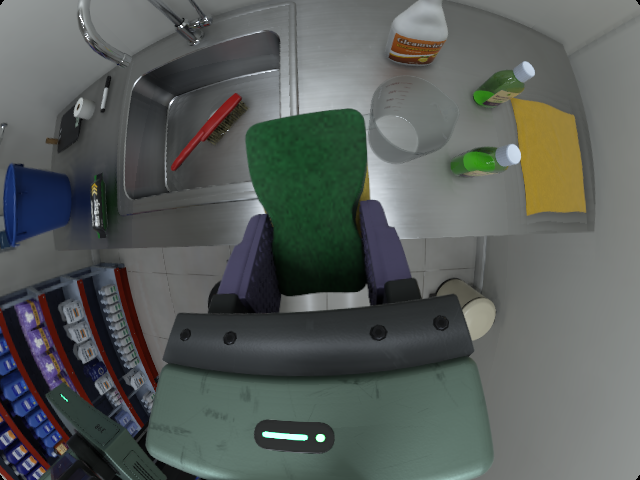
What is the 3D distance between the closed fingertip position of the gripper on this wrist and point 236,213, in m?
0.380

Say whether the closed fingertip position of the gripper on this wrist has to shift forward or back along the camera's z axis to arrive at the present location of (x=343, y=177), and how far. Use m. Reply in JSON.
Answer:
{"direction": "back", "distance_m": 0.018}

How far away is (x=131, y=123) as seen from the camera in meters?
0.477

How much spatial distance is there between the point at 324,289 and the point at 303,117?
0.091 metres

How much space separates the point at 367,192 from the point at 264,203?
0.055 meters

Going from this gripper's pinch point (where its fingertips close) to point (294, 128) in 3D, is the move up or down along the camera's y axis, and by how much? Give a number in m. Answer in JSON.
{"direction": "up", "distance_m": 0.054}

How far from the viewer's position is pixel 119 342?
1.379m

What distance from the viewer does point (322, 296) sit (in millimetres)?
1436

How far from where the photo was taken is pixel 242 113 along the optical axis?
597 millimetres

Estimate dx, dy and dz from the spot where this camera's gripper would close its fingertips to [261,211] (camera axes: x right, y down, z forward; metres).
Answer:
(-0.115, -0.053, 0.330)

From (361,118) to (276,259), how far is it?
8.4 centimetres

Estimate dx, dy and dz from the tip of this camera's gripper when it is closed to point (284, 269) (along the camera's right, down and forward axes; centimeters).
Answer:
(-1.8, 1.9, -0.9)

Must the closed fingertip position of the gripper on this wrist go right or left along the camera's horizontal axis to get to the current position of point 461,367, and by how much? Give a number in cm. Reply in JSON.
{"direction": "right", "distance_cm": 3.6}

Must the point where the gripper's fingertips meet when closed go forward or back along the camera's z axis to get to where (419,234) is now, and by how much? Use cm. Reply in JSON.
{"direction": "forward", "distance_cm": 30.6}

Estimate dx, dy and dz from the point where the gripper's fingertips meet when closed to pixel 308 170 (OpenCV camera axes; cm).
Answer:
(-0.5, -3.1, -1.5)

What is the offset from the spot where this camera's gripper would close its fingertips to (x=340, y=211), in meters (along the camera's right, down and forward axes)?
(0.011, -0.011, -0.015)

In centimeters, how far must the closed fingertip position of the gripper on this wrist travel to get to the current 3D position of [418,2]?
40.3

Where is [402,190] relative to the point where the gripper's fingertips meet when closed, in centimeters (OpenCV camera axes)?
(15.7, -9.0, 29.6)

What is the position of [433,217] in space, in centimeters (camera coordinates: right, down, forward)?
(22.1, -4.4, 42.9)

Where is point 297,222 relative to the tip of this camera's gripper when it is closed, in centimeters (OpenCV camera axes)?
(-1.1, -0.6, -1.1)
